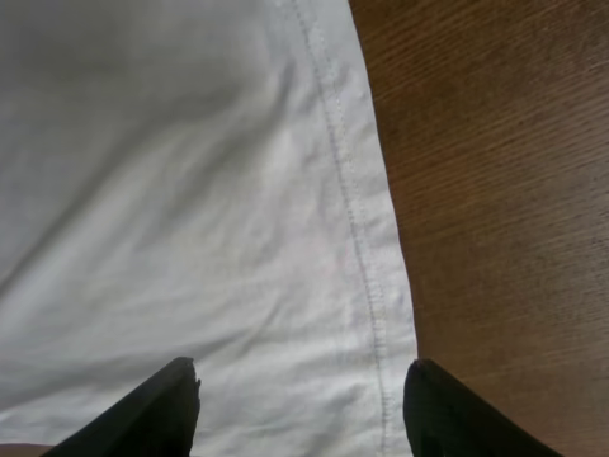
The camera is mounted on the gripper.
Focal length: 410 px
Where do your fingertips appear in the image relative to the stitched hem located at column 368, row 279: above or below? Below.
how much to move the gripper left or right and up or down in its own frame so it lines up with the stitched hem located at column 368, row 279 Right 32 mm, down 34 mm.
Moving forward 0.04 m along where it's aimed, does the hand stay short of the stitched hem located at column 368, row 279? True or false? True.
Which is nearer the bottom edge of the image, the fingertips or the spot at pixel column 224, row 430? The spot at pixel column 224, row 430.
